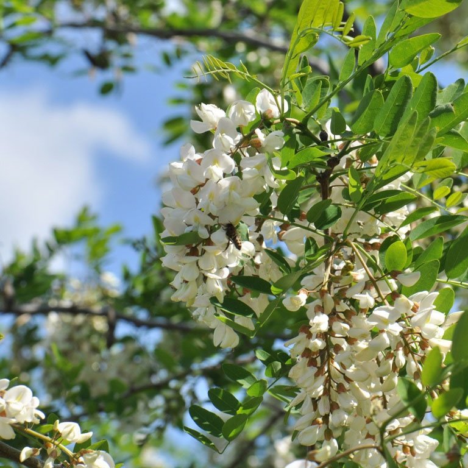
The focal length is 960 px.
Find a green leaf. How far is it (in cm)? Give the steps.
Pixel: (398, 149)
Edges: (382, 179), (417, 112)
Size in the image = sqrt((417 - 382)^2 + (179 - 112)^2) = 76 px
Actual size ≈ 3.6 cm
Depth = focal length * actual size / size in the image = 960 * 3.6 / 76 = 45.5 cm
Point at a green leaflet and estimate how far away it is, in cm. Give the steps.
Pixel: (393, 107)
Edges: (380, 134), (408, 77)
Size in the image = sqrt((408 - 380)^2 + (134 - 77)^2) = 64 px
Actual size ≈ 3.3 cm
Depth = focal length * actual size / size in the image = 960 * 3.3 / 64 = 49.5 cm
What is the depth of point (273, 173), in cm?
49.5
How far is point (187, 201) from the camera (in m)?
0.478
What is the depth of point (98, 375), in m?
1.080
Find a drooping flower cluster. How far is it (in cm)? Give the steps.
Pixel: (222, 209)
Edges: (215, 342), (239, 101)
Size in the image = sqrt((239 - 215)^2 + (342 - 101)^2) = 242 px
Actual size ≈ 12.2 cm
Depth = focal length * actual size / size in the image = 960 * 12.2 / 242 = 48.4 cm
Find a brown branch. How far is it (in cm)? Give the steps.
Pixel: (187, 32)
Edges: (44, 30), (326, 64)
Size in the image = sqrt((326 - 44)^2 + (64 - 30)^2) = 284 px
Actual size ≈ 33.2 cm
Depth = focal length * actual size / size in the image = 960 * 33.2 / 284 = 112.2 cm
